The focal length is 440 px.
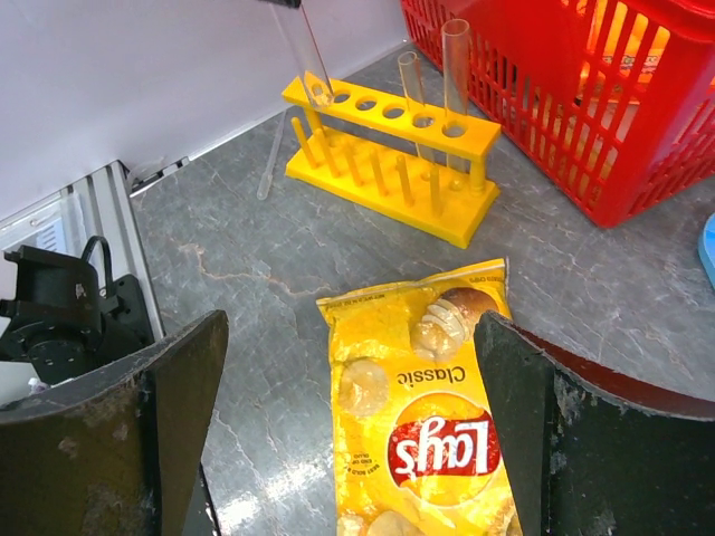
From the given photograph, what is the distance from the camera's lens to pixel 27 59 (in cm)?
48.1

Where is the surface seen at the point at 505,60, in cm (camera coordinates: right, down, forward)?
(13.7, -19.1, 39.7)

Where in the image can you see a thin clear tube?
[270, 156]

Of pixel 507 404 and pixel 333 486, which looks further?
pixel 333 486

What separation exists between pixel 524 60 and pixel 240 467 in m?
0.418

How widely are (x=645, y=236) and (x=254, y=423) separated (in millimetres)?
390

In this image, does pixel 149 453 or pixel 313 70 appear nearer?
pixel 149 453

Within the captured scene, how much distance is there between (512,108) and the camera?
434mm

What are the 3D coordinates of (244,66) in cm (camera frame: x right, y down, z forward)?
(-15.3, -27.9, 59.8)

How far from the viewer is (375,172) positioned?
432 mm

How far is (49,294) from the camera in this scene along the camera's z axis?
32.5 centimetres

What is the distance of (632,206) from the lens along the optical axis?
37.4cm

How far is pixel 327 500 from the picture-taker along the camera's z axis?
1.127 ft

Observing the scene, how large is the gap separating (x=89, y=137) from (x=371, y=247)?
1.370ft

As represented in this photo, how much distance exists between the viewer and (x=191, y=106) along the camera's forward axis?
60.7 cm

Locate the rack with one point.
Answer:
[391,156]

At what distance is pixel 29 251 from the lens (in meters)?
0.333

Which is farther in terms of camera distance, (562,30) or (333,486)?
(333,486)
